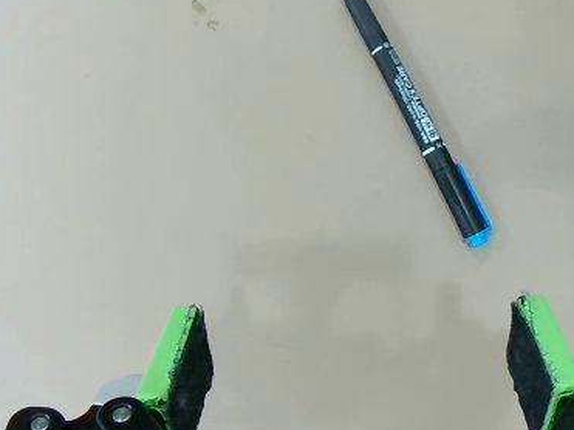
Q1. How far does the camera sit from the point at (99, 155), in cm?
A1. 28.0 cm, roughly.

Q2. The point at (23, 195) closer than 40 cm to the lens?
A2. yes

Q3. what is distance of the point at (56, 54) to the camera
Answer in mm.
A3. I'd say 289 mm.

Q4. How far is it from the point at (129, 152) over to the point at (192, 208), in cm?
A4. About 4.5 cm apart.

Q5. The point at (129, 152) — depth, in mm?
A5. 276 mm.

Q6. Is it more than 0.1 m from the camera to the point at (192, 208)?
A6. yes

